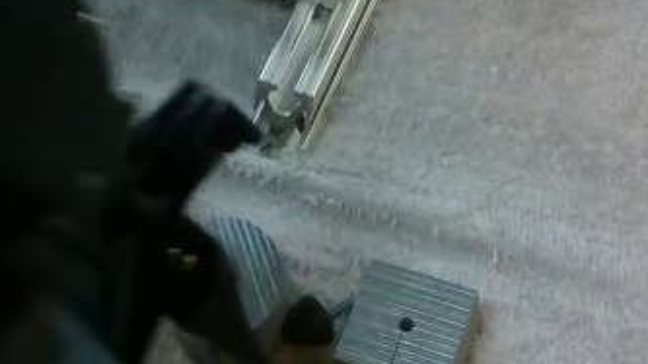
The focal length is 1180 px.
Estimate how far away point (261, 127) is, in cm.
47.2
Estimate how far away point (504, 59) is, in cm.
47.2
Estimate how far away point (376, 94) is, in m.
0.477
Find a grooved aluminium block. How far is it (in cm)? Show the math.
Pixel: (407, 333)
Edge pixels: (352, 314), (467, 355)
Apparent size = √((467 − 352)² + (355 − 314)²) = 122 px
True size ≈ 4.1 cm
Distance = focal length × true size / apparent size = 1180 × 4.1 / 122 = 39.7 cm
